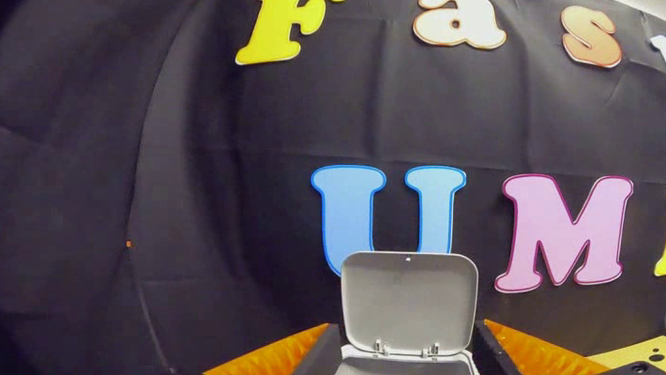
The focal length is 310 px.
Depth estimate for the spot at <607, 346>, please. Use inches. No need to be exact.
about 18 in
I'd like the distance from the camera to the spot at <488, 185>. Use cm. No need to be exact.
about 58 cm
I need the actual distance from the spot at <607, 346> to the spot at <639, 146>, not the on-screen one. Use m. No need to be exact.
about 0.66 m
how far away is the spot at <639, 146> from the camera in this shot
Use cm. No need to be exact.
about 45 cm
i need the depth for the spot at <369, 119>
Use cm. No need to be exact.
about 64 cm
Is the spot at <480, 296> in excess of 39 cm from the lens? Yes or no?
yes
